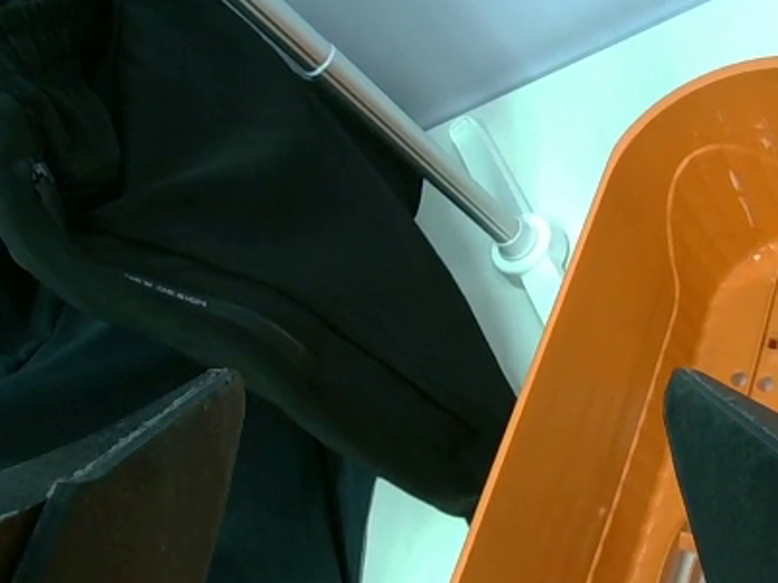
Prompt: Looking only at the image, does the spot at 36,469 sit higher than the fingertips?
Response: No

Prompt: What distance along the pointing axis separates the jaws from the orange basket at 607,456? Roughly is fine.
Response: ~12 centimetres

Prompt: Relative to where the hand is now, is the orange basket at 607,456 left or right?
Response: Right

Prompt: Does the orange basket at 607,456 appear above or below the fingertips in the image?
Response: Below

